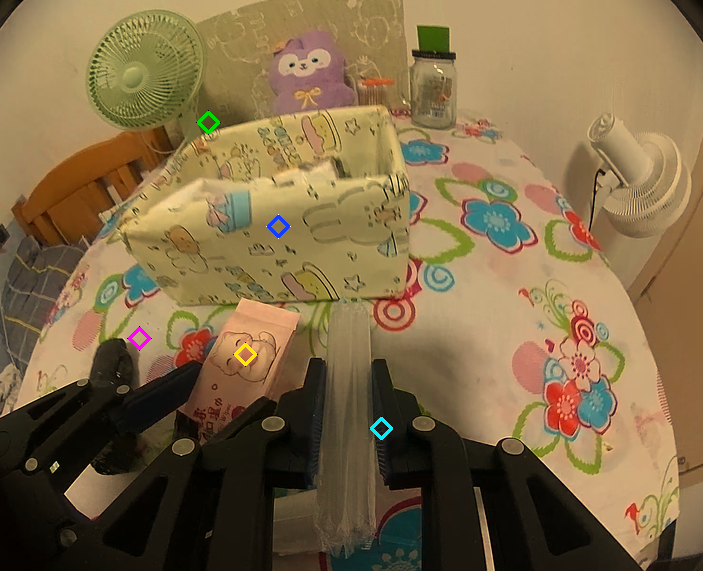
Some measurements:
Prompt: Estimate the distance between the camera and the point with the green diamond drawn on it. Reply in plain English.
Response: That's 53.2 cm.

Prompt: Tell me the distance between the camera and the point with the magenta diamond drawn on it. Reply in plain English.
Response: Maybe 21.0 cm.

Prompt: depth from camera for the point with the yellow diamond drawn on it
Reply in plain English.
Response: Close to 13.6 cm.

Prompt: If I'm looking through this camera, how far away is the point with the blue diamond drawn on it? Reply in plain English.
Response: It's about 15.4 cm away.

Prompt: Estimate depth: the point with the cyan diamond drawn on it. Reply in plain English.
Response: I'd say 7.9 cm.

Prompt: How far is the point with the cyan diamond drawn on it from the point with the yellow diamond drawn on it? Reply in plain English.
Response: approx 8.4 cm

